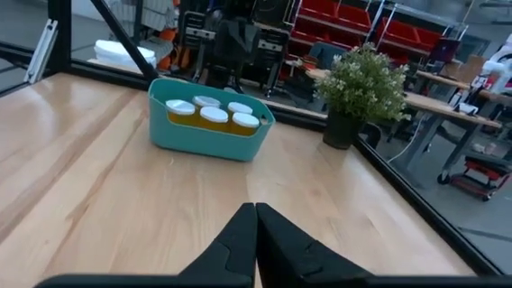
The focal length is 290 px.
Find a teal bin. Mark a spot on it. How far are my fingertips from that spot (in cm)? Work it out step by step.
Where the fingertips would meet: pixel (253, 213), depth: about 10.9 cm
Teal bin: pixel (176, 136), depth: about 44.5 cm
Forward = object depth - fingertip depth = 44.5 - 10.9 = 33.6 cm
Right of the fingertips: about -8.5 cm
Down from the fingertips: about -5.9 cm
Distance = sqrt(forward^2 + right^2 + down^2) = sqrt(33.6^2 + (-8.5)^2 + (-5.9)^2) = 35.2 cm
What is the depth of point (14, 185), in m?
0.31
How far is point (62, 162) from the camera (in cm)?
36.7
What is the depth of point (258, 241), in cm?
8.4
